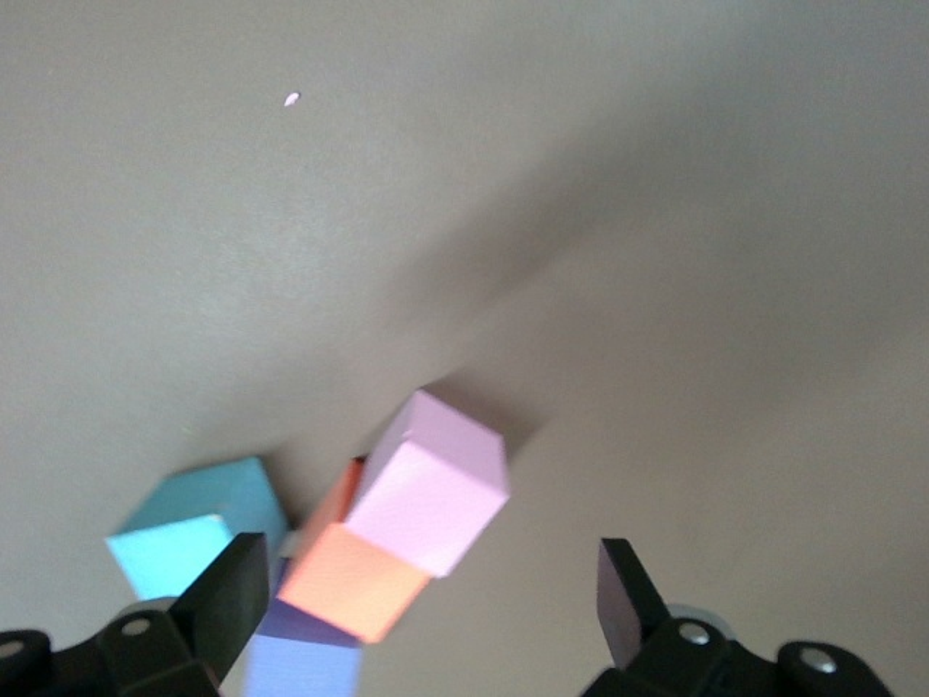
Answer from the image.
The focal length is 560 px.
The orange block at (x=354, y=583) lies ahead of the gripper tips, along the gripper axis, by 12.3 cm.
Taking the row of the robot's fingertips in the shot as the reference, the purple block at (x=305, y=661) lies below it.
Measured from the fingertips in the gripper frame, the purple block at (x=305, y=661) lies 8.2 cm left, 12.3 cm down and 13.9 cm forward.
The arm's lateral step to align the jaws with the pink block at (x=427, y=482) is 1.0 cm left.
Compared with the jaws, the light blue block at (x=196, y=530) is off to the left.
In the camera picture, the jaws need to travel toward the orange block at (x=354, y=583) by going down.
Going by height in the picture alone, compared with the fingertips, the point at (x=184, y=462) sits higher.
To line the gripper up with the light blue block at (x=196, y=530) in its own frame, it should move 13.0 cm left and 3.9 cm down.
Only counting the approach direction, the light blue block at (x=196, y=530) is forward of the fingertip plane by 11.9 cm.
